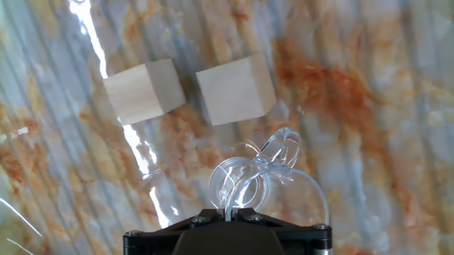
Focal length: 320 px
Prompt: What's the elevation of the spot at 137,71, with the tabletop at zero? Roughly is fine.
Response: It's 6 cm up.

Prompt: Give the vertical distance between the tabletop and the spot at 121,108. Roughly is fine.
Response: Its height is 6 cm.

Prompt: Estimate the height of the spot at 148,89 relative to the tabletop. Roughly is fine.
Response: It's 6 cm up.

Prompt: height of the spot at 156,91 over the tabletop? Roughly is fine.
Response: It's 6 cm up.

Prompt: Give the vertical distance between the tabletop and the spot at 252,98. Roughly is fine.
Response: It's 6 cm up.

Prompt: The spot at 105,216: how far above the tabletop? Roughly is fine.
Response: Its height is 0 cm.

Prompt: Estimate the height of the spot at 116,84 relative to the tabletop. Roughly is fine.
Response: Its height is 6 cm.

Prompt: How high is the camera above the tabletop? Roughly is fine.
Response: The camera is at 36 cm.

